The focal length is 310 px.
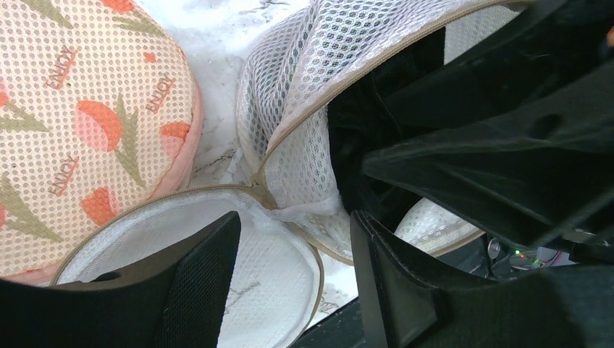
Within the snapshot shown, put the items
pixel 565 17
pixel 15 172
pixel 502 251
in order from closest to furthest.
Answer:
pixel 565 17
pixel 15 172
pixel 502 251

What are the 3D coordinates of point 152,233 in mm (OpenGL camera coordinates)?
(-84, -30, -166)

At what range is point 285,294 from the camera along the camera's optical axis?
0.234 metres

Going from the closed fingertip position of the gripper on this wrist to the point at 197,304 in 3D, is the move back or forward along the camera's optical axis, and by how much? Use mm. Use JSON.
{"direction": "back", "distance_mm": 58}

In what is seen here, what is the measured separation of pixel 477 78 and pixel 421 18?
0.040 metres

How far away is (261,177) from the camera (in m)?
0.172

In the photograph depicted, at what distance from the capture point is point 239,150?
9.11 inches

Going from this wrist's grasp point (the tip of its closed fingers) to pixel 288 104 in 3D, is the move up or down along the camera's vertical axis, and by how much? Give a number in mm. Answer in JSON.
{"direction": "up", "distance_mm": 54}

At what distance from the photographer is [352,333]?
1.020ft

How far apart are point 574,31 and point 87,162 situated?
0.225 m

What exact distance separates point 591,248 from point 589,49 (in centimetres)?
34.2

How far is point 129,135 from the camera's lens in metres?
0.168

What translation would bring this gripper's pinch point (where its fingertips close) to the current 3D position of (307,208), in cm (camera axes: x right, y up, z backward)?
(0.6, 0.2, -2.0)

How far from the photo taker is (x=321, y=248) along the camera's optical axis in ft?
0.647

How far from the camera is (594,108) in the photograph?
8.0cm

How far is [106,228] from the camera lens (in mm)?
159

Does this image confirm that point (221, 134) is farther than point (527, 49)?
Yes

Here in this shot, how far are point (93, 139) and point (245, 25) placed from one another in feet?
0.418

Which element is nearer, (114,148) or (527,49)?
(527,49)

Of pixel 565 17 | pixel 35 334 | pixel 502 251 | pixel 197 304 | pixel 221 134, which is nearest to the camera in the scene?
pixel 35 334

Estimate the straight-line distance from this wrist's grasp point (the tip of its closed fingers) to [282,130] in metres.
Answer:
0.041

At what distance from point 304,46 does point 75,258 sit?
154mm

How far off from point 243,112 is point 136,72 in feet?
0.218

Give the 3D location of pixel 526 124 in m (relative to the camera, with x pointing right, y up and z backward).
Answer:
(0.067, 0.017, -0.097)

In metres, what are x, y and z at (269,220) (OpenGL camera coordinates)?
(-0.024, -0.025, -0.187)

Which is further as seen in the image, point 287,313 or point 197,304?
point 287,313

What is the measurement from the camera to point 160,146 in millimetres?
170
